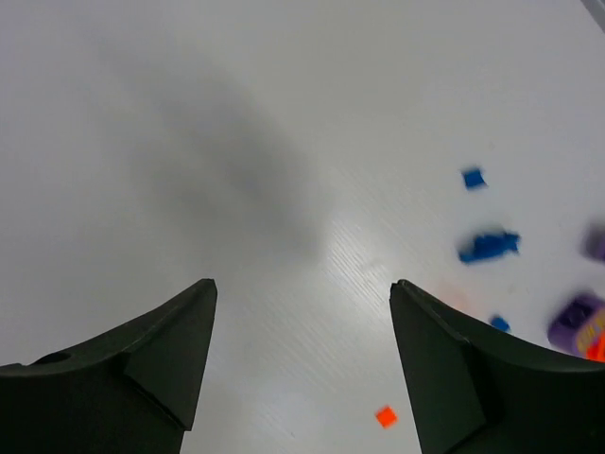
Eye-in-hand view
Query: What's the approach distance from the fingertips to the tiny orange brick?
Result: 1.5 cm.
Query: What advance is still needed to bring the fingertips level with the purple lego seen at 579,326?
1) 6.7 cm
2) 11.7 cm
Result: 1)
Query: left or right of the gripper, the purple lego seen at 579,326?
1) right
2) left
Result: 1)
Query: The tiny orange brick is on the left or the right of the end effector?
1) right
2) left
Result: 1)
